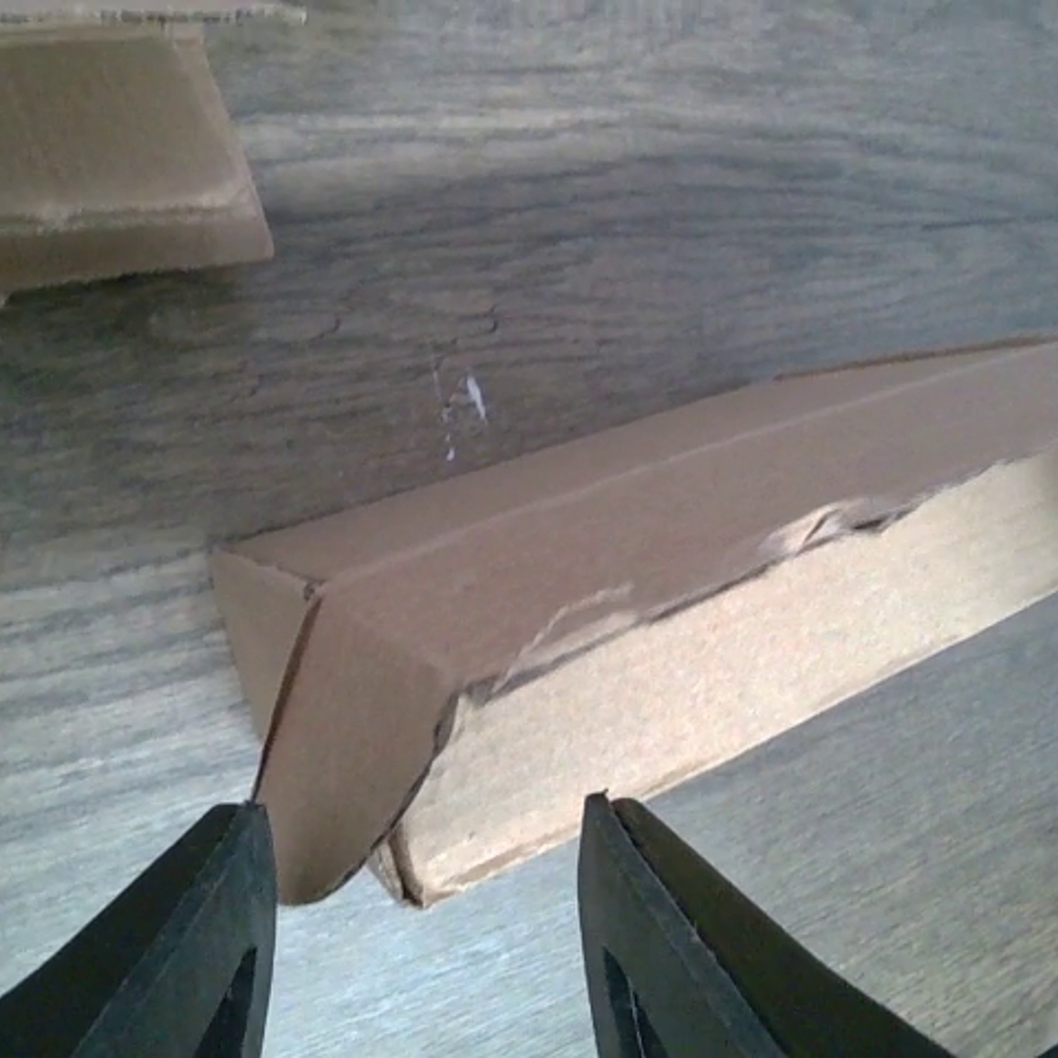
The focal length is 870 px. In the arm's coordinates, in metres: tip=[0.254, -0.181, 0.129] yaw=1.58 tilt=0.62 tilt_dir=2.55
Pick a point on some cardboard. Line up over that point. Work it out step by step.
Cardboard: at (470, 651)
Where the gripper would land: (240, 712)
Offset right in the picture ~ 0.000 m
Offset up in the picture ~ 0.023 m
Picture right, in the arm's axes = (cos(yaw), sin(yaw)) = (cos(1.58), sin(1.58)) = (-0.009, 1.000)
Picture up, in the arm's axes = (-sin(yaw), cos(yaw)) = (-1.000, -0.009)
Move = offset right * picture right + offset up * picture up = 0.000 * (-0.009, 1.000) + 0.023 * (-1.000, -0.009) = (-0.023, 0.000) m
New position = tip + move = (0.254, -0.181) + (-0.023, 0.000) = (0.231, -0.181) m
Length of the move = sqrt((-0.023)**2 + 0.000**2) = 0.023 m
Already lined up (within 0.02 m)? 0.023 >= 0.02, so no
